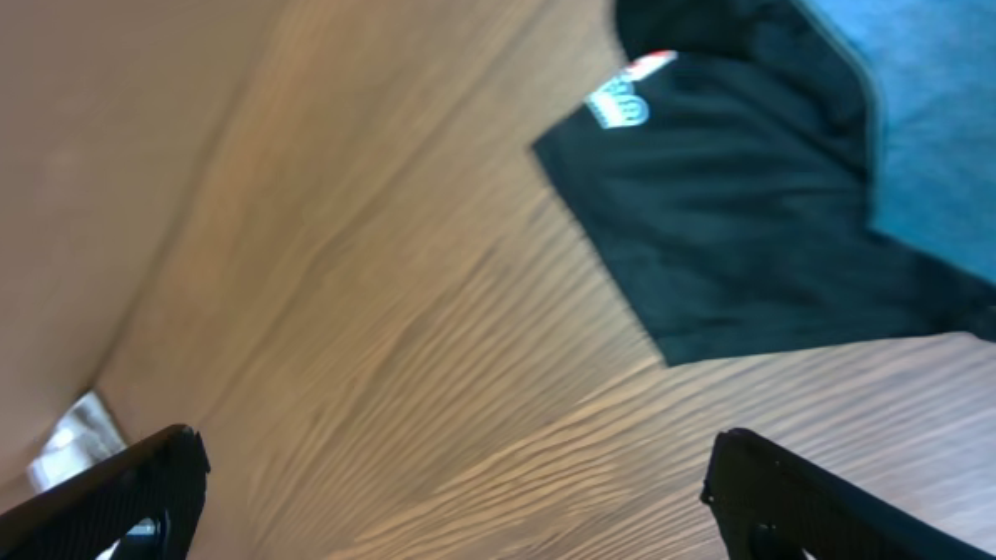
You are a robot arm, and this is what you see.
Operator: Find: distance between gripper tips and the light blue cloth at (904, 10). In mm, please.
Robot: Looks like 240 millimeters.
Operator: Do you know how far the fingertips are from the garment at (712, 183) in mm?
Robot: The fingertips are 241 millimeters from the garment at (712, 183).
